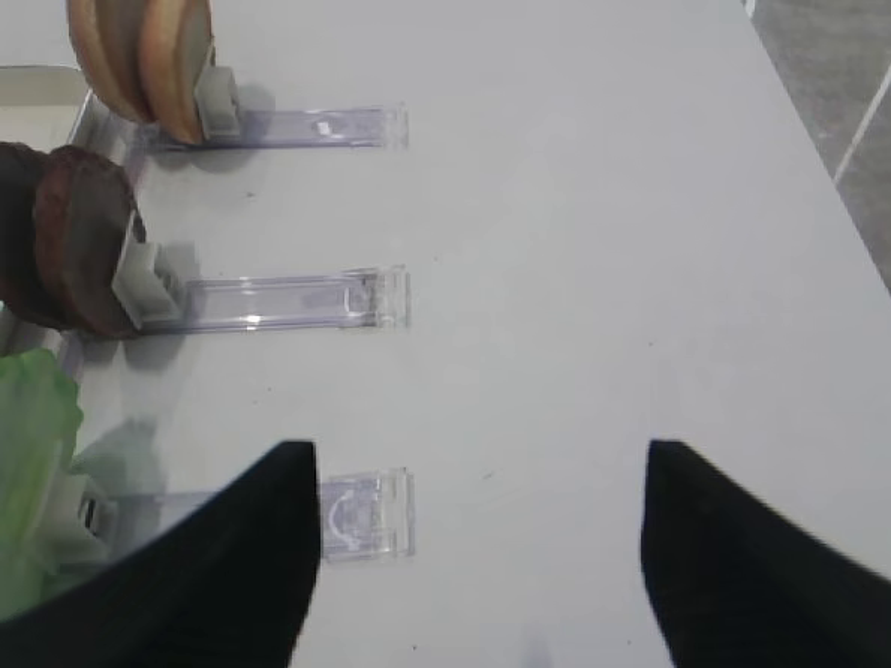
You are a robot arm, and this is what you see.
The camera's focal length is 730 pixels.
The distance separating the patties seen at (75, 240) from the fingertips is 27 centimeters.
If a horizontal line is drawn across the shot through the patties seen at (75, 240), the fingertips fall below it.
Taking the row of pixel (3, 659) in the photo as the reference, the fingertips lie above it.
